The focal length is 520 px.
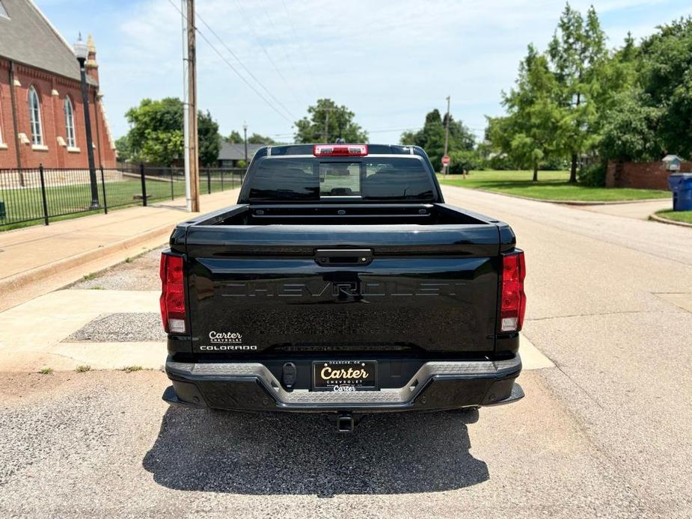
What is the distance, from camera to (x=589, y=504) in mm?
2926

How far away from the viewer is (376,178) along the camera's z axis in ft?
16.0

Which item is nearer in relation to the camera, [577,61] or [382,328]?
[382,328]

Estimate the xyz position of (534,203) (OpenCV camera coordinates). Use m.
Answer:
(9.79, -2.89, 27.12)

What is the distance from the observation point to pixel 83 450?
3.47 meters

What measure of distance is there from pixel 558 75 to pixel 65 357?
47.1 meters

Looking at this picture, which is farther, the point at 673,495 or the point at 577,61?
the point at 577,61

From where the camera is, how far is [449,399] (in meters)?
2.93

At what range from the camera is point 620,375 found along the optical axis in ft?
15.8

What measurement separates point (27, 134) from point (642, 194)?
40.9 m

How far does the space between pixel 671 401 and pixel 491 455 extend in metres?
1.89

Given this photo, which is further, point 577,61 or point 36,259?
point 577,61

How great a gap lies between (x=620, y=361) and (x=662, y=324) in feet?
5.29

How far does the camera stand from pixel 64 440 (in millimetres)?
3594

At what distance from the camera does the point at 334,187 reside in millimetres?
4969

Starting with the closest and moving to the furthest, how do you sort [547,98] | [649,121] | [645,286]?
1. [645,286]
2. [649,121]
3. [547,98]

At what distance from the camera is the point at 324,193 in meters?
4.96

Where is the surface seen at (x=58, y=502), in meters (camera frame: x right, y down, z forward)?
(-1.60, 1.35, 2.91)

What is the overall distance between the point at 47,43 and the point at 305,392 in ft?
168

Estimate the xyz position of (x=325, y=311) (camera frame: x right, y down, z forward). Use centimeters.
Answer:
(-11, 29, 290)

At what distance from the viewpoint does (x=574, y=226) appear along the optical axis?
1633 centimetres

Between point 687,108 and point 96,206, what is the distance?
30316mm

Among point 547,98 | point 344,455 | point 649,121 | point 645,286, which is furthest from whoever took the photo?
point 547,98
